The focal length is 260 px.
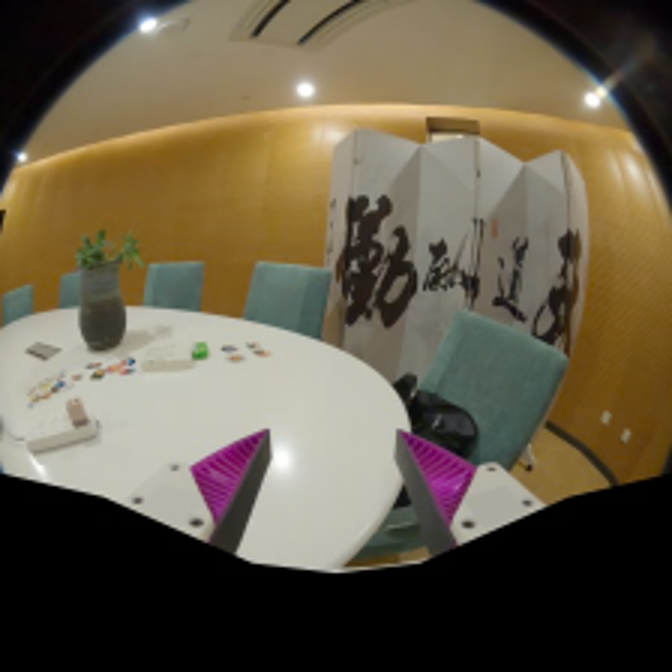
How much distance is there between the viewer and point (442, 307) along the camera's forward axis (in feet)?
4.676

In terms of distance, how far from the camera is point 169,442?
1.138 ft

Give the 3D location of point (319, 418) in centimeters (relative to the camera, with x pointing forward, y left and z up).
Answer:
(48.7, 3.2, -16.0)

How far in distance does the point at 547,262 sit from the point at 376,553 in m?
1.636

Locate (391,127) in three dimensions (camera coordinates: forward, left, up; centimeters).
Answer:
(206.3, -58.0, 218.8)

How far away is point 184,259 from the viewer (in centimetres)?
246.0

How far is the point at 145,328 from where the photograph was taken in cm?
84.3

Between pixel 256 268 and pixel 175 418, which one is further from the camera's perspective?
pixel 256 268

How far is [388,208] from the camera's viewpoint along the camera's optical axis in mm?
1369

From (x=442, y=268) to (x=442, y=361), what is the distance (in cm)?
74.3

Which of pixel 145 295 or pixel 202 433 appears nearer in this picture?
pixel 202 433

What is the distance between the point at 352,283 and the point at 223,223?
5.933 ft

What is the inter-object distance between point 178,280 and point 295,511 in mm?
1615

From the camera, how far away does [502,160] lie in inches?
42.08

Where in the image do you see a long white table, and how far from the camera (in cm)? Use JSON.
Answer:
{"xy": [211, 415], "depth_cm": 44.4}

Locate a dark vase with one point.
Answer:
(106, 301)

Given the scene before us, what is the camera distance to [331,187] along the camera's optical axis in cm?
156.7

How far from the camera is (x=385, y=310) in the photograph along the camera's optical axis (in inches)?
62.27

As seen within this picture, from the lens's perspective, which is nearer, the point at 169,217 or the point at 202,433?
the point at 202,433
